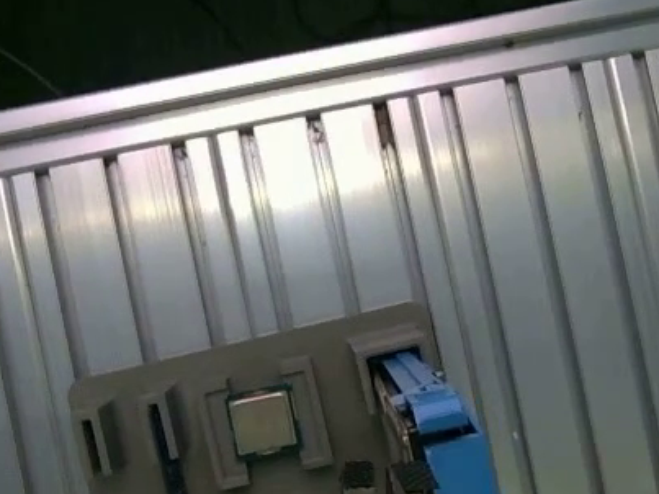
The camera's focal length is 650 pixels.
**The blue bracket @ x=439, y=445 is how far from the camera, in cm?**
The camera is 21.7 centimetres from the blue bracket @ x=439, y=445.

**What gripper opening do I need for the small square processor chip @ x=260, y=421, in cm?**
Around 3.5 centimetres, I'd say.

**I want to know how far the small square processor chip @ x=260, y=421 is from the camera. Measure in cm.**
Estimated at 35.2 centimetres.

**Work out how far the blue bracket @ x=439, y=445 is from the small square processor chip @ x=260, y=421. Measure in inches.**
Straight line: 6.2 inches.

